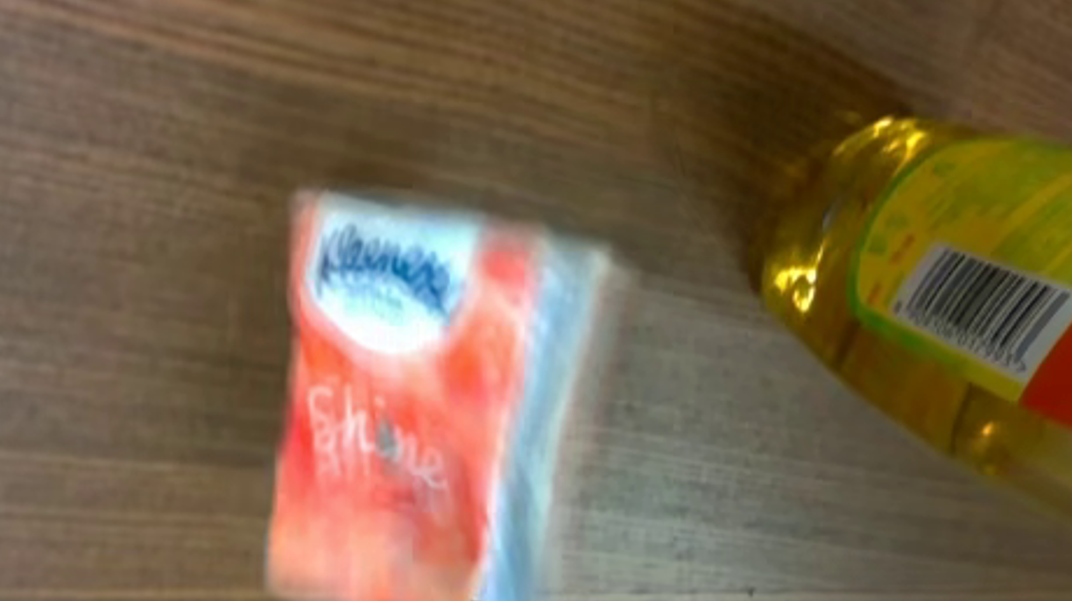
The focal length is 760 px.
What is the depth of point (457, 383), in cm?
17.1
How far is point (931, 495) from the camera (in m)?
0.246
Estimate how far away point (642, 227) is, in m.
0.172
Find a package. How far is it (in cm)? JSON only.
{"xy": [455, 303], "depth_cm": 16.3}
